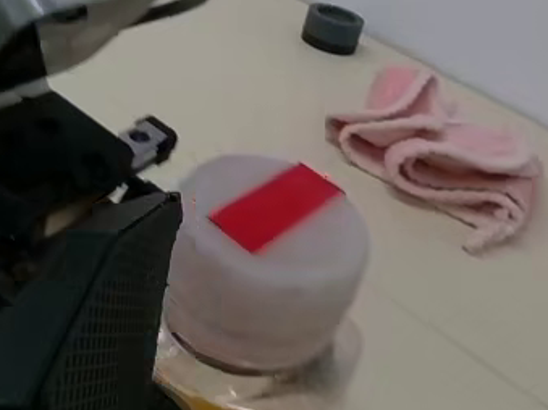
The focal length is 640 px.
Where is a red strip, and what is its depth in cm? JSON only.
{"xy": [280, 204], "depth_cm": 13.0}
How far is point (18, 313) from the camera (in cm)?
6.5
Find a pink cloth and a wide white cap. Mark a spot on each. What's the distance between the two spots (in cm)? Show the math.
Pink cloth: at (474, 171), depth ≈ 48.4 cm
Wide white cap: at (262, 312), depth ≈ 11.7 cm
Gap across the image ≈ 12.9 cm
Depth gap = 48.4 - 11.7 = 36.7 cm
Distance = √(gap across the image² + depth gap²) = √(12.9² + 36.7²) = 38.9 cm
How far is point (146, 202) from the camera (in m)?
0.095
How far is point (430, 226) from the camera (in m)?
0.457
